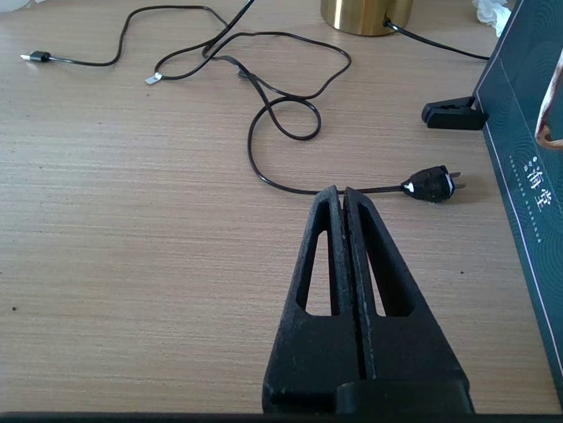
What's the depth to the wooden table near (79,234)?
13.5 in
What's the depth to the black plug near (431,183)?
14.0 in
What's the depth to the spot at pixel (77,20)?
20.7 in
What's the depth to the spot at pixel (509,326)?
11.6 in
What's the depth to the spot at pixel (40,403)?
10.5 in
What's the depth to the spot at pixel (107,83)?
18.0 in
